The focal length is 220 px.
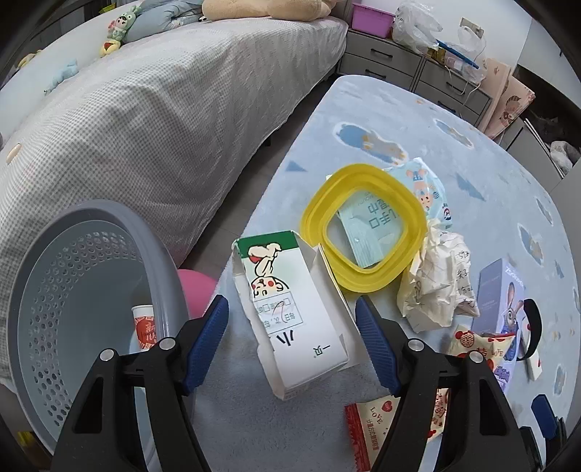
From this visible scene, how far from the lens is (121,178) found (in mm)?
256

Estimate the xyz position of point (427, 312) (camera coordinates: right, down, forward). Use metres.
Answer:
(0.083, 0.039, 0.115)

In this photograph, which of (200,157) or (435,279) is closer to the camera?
(435,279)

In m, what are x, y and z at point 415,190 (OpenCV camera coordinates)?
(0.096, -0.044, 0.149)

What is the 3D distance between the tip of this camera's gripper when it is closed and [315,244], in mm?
45

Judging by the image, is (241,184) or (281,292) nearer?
(281,292)

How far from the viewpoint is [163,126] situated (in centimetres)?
29.1

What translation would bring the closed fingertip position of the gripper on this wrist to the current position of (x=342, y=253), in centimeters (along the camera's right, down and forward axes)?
(3.6, -3.1, 2.4)

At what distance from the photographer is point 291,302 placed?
111 millimetres

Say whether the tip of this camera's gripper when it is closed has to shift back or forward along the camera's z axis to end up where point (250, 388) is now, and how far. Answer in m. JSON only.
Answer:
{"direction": "back", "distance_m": 0.019}

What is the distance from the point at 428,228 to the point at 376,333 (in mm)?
73

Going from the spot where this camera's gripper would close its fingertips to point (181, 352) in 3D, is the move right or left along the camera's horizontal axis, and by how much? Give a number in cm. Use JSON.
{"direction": "left", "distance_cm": 4.2}

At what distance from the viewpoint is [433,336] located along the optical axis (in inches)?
5.17

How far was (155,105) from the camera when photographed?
0.25 meters

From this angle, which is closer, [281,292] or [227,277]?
[281,292]

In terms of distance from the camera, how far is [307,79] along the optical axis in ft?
2.32

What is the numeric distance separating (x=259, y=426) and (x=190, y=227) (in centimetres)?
48.8

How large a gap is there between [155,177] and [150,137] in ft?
0.26

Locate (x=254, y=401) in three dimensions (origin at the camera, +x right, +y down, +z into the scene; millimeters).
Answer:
(-22, 91, 108)

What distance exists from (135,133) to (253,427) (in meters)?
0.39

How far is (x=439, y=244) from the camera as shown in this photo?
0.360ft

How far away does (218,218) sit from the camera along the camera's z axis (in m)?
0.67

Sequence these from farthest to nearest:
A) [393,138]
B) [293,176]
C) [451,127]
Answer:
[451,127] > [393,138] > [293,176]

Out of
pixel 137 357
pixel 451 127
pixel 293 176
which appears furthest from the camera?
pixel 451 127

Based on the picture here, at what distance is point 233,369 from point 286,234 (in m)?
0.09

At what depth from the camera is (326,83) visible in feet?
3.75

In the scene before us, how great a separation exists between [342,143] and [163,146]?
0.30 meters
